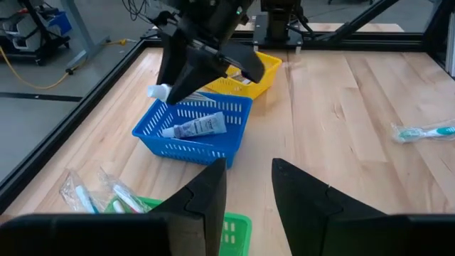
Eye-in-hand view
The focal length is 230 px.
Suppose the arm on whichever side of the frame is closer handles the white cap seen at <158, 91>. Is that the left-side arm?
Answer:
Yes.
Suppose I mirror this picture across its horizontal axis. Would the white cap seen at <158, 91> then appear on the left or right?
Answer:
Left.
